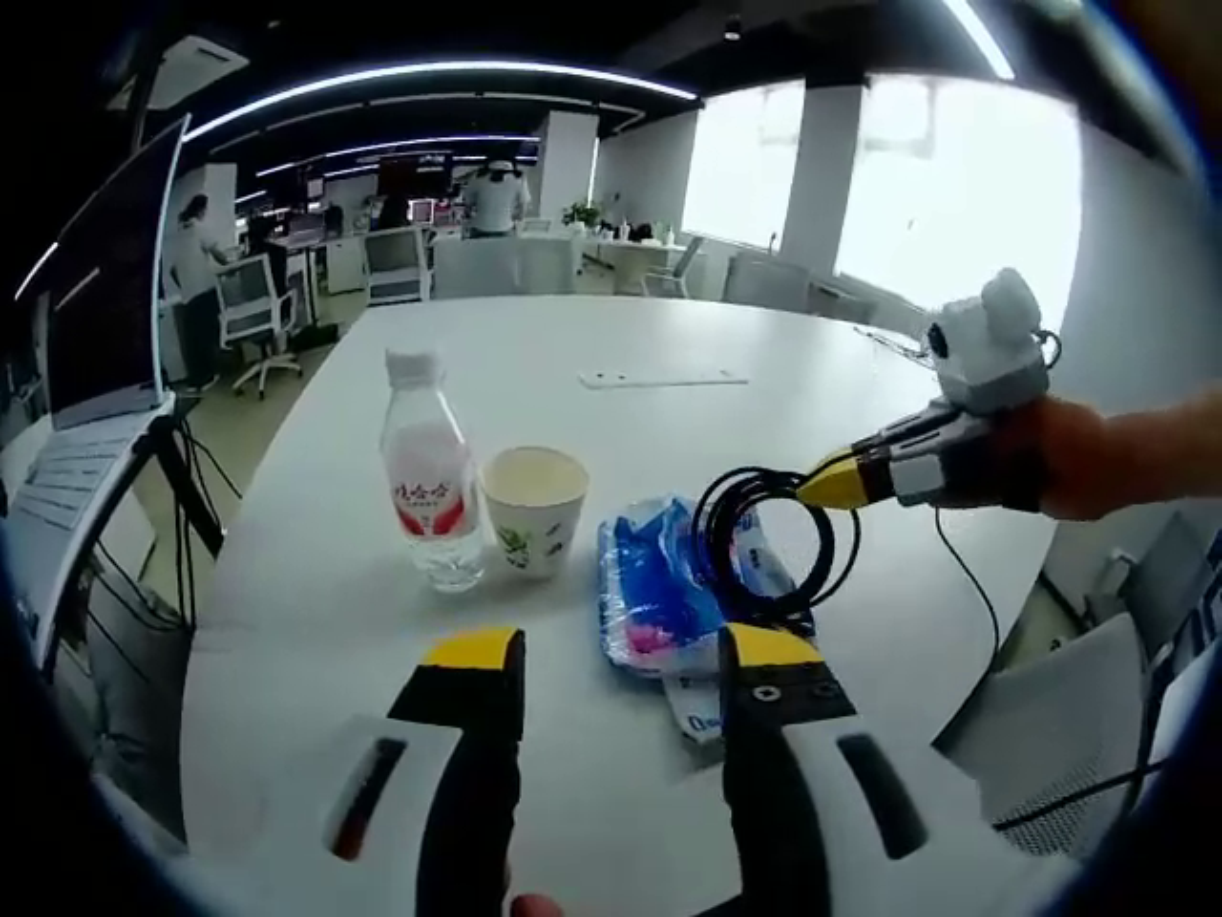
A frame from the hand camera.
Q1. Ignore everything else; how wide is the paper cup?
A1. around 0.06 meters

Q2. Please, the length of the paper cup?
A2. around 0.09 meters

